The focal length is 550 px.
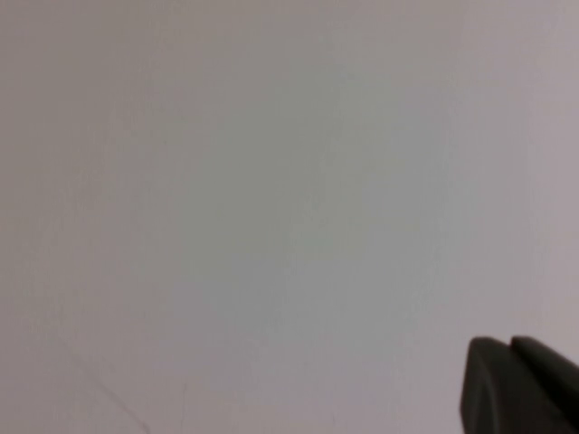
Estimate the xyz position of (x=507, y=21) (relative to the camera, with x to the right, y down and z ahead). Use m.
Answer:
(0.162, -0.153, 0.408)

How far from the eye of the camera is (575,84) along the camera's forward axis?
412mm

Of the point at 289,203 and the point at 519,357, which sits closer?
the point at 519,357

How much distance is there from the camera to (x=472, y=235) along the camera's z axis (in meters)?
0.416

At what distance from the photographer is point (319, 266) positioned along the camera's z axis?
16.04 inches

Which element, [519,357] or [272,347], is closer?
[519,357]

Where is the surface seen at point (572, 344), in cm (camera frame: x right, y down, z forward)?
(21.7, 8.8, 42.2)

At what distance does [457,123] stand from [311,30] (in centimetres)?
12.8

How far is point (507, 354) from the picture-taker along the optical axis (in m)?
0.104

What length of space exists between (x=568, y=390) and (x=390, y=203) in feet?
1.063

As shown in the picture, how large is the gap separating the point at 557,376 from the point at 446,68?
35.2 centimetres

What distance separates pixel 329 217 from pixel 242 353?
0.119 meters

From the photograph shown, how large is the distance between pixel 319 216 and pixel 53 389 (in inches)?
8.93

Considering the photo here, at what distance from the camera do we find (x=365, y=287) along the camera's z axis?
1.348 feet

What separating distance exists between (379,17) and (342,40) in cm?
3.2

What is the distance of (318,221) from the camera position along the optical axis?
1.331 ft

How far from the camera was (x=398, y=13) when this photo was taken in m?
0.400

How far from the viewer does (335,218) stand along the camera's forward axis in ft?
1.334

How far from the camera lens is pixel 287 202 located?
1.321 feet

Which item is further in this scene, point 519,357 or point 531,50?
point 531,50

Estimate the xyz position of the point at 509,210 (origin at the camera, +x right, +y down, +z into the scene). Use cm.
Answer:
(16.7, -1.4, 41.6)
